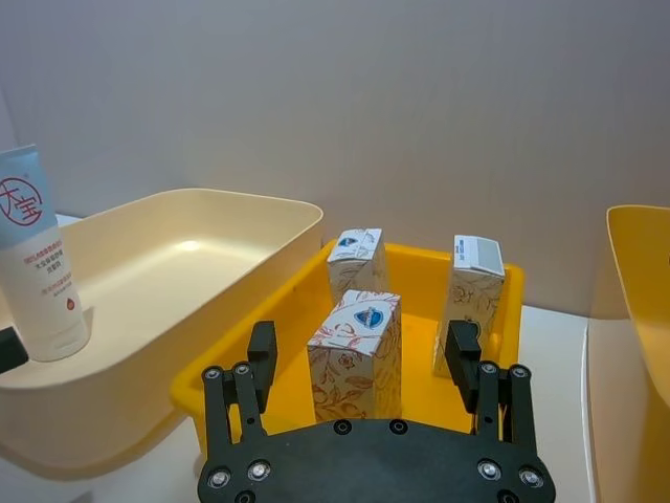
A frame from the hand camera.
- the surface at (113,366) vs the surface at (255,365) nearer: the surface at (255,365)
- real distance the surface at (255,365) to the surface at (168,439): 18 cm
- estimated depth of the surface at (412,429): 12 cm
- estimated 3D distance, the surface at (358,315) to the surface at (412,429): 11 cm
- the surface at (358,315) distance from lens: 23 cm
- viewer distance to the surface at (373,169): 45 cm
